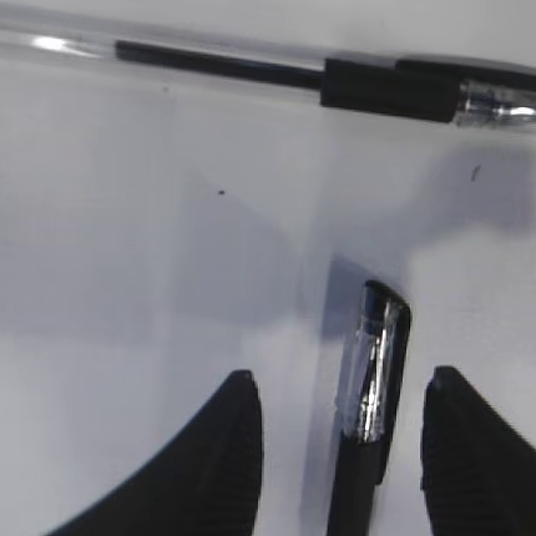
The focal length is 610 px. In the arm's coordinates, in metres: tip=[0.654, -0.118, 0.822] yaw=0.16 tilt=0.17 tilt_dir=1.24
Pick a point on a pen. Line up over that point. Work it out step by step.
Pen: at (369, 394)
Spot straight below the gripper: (327, 330)
Gap right in the image ≈ 0.010 m
Gap up in the image ≈ -0.014 m
Image right, in the arm's axes = (cos(yaw), sin(yaw)) = (cos(0.16), sin(0.16)) = (0.987, 0.159)
Image up, in the arm's axes = (-sin(yaw), cos(yaw)) = (-0.159, 0.987)
Move = gap right · image right + gap up · image up = 0.010 · (0.987, 0.159) + (-0.014) · (-0.159, 0.987) = (0.012, -0.012) m
New position = tip + move = (0.654, -0.118) + (0.012, -0.012) = (0.666, -0.130) m
Length of the move = √(0.012² + (-0.012)²) = 0.017 m
Already lined up (within 0.02 m)? 0.017 < 0.02, so yes
